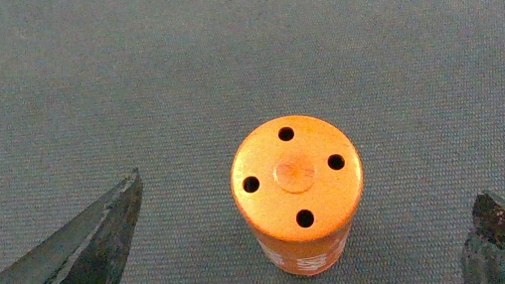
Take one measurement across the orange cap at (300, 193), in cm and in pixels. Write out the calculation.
Actual size ≈ 4.2 cm
Edges: (232, 171), (354, 212)
Size in pixels = sqrt((354 - 232)^2 + (212 - 171)^2) = 129 px
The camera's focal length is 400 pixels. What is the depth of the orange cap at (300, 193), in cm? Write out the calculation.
Distance from the camera = focal length * actual size / size in pixels = 400 * 4.2 / 129 = 13.0 cm
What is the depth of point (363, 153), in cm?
22.2
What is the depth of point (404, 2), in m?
0.285
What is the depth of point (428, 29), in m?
0.268
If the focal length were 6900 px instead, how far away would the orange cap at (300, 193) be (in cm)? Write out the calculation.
Distance from the camera = focal length * actual size / size in pixels = 6900 * 4.2 / 129 = 224.7 cm
